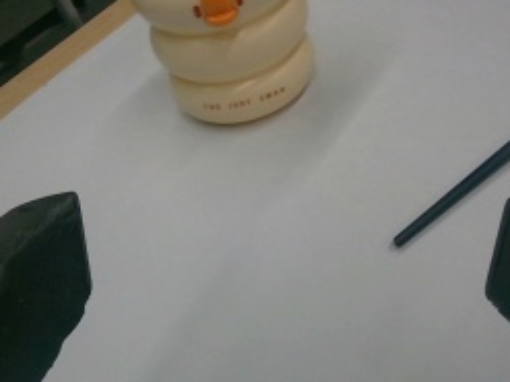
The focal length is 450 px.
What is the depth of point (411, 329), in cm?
19.1
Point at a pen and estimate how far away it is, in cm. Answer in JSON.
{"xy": [488, 170], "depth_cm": 23.0}
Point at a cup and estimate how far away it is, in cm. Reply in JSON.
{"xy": [232, 48], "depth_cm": 25.6}
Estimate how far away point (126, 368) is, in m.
0.210
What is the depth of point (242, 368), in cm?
19.7
